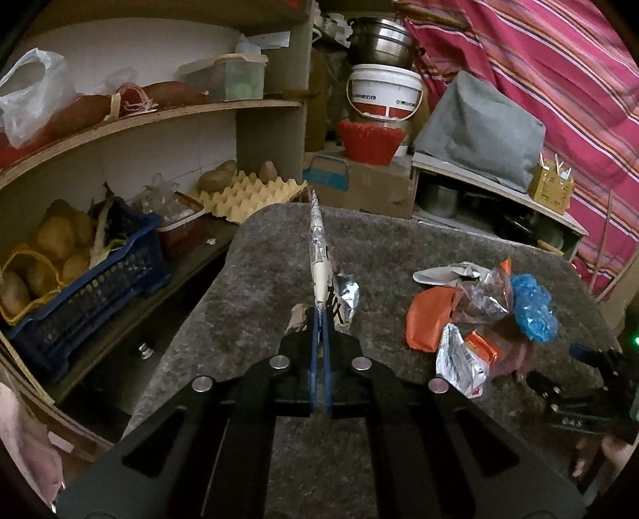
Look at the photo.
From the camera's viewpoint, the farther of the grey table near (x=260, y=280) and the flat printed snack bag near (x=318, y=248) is the grey table.
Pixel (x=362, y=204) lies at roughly twenty-nine inches from the camera.
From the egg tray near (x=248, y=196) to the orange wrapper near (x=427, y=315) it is twenty-two inches.
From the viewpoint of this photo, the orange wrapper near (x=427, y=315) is nine inches away.
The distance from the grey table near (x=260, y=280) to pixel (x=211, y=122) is twenty-five inches.
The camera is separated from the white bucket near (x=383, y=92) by thirty inches.
